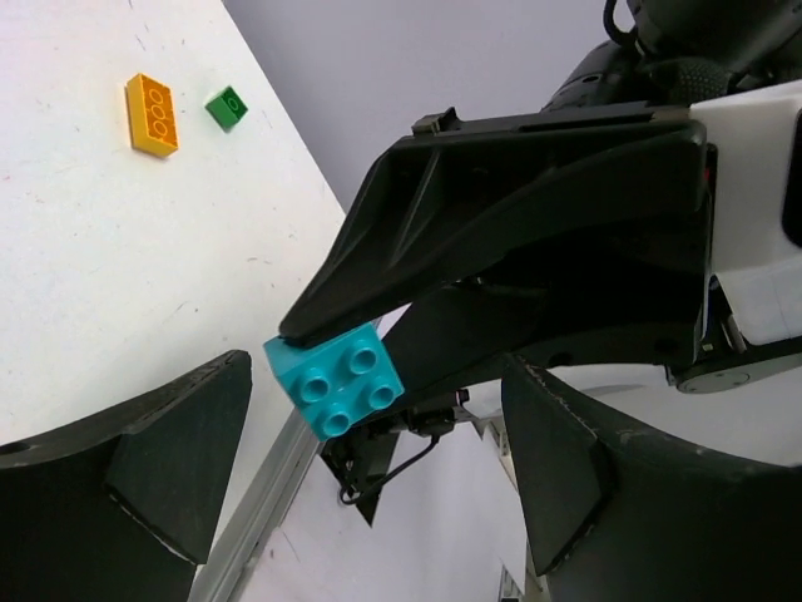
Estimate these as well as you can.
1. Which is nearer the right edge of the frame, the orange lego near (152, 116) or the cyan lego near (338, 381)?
the cyan lego
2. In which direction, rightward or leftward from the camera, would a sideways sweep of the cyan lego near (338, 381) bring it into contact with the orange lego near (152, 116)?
leftward
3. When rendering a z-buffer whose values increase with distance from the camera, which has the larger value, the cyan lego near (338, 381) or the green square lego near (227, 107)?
the green square lego
